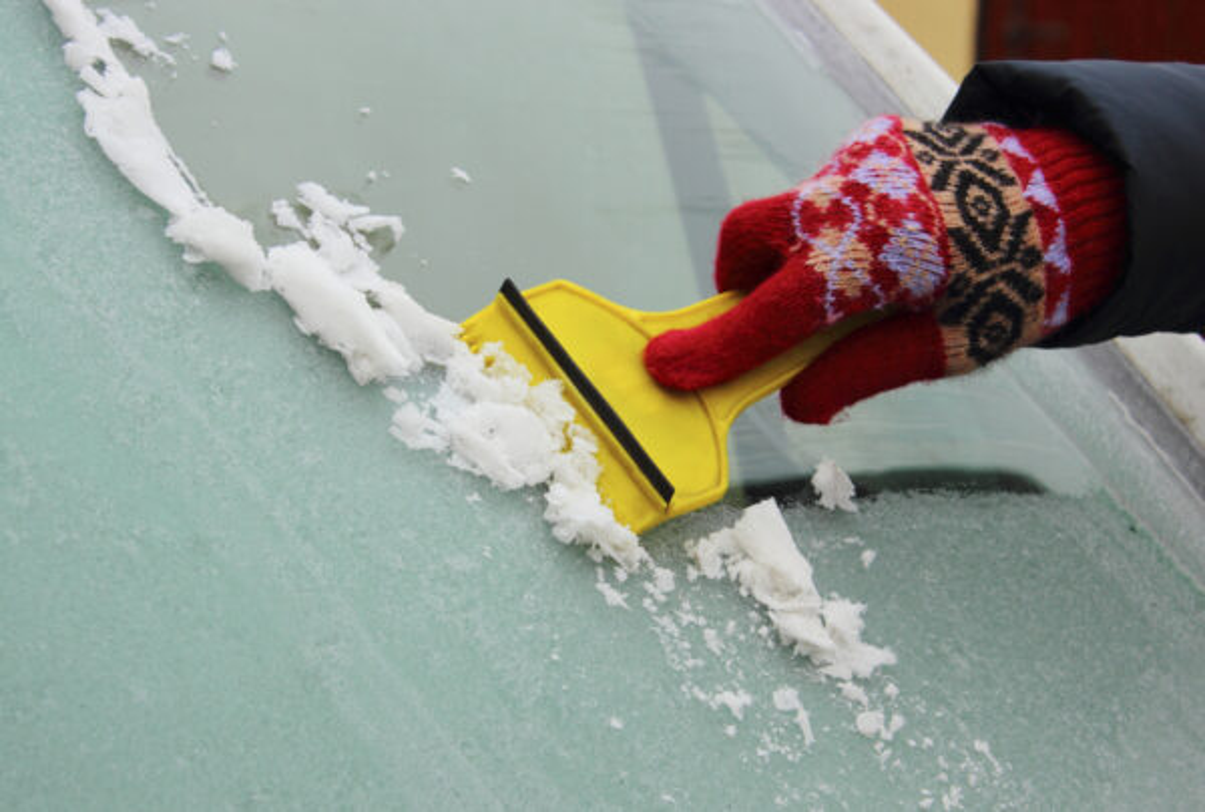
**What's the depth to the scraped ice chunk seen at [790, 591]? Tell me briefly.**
About 50.4 centimeters.

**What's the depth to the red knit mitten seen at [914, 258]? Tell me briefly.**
About 49.1 centimeters.

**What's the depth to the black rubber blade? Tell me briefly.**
About 51.0 centimeters.

